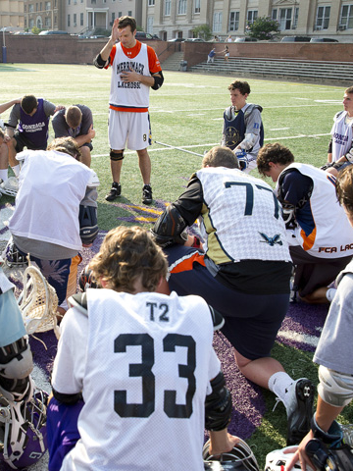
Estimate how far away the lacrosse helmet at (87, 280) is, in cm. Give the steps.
Endpoints: (85, 266), (97, 288)
Actual size ~ 19.7 cm
Size in the image = sqrt((97 - 85)**2 + (288 - 266)**2) = 25 px
Focal length ~ 480 px
Depth = focal length * actual size / size in the image = 480 * 19.7 / 25 = 378.2 cm
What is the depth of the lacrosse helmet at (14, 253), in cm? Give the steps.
Endpoints: (11, 239), (11, 268)
Actual size ~ 29.0 cm
Size in the image = 268 - 239 = 29 px
Depth = focal length * actual size / size in the image = 480 * 29.0 / 29 = 480.0 cm
